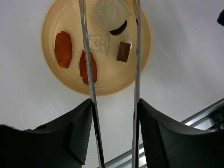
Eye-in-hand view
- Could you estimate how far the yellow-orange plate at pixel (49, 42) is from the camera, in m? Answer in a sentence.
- Measured from the camera, the yellow-orange plate at pixel (49, 42) is 0.249 meters away.
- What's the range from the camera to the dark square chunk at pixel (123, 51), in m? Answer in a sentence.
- In camera coordinates, the dark square chunk at pixel (123, 51) has a depth of 0.255 meters.
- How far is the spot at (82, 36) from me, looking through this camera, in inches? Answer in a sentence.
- From the lens, the spot at (82, 36) is about 10.3 inches away.
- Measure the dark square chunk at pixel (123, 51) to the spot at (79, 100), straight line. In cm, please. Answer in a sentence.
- The segment joining the dark square chunk at pixel (123, 51) and the spot at (79, 100) has a length of 13.3 centimeters.
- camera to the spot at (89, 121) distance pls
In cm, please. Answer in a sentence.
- The spot at (89, 121) appears at a camera distance of 12.8 centimeters.
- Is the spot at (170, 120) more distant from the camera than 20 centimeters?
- No
